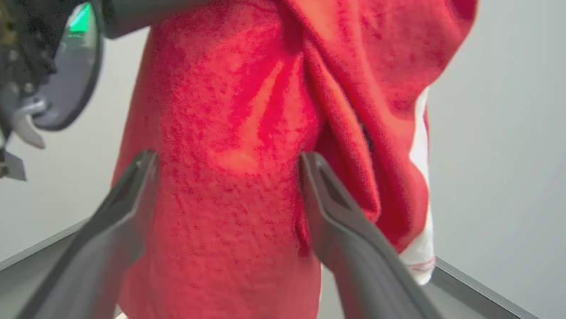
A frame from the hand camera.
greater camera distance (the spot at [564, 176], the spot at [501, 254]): The spot at [501, 254]
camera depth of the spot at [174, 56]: 100 millimeters
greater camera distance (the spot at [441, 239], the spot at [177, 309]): The spot at [441, 239]
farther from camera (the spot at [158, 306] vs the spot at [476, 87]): The spot at [476, 87]
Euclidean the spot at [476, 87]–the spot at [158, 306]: 556 millimeters
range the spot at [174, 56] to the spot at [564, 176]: 594 millimeters
